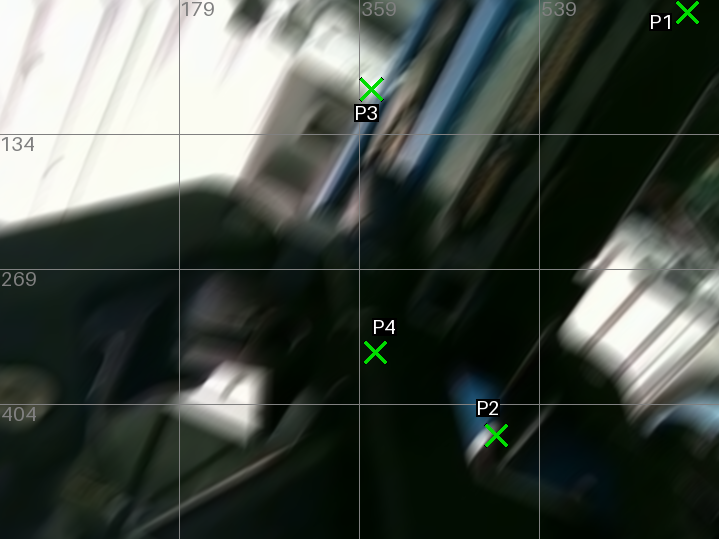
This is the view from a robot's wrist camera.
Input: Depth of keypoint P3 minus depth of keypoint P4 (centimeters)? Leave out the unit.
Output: 25.9
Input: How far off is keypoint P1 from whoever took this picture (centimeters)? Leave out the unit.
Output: 10.3
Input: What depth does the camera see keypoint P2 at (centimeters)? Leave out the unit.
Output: 12.5
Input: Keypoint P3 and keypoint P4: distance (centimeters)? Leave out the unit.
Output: 27.5
